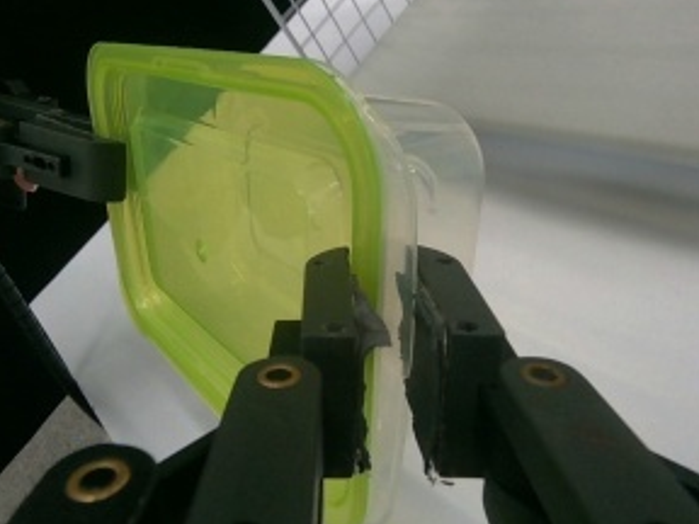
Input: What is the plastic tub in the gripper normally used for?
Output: Storing food
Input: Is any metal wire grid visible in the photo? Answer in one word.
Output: Yes
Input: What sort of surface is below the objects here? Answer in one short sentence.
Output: There is a plain white surface below them.
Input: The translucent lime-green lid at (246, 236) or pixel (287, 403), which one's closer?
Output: Pixel (287, 403).
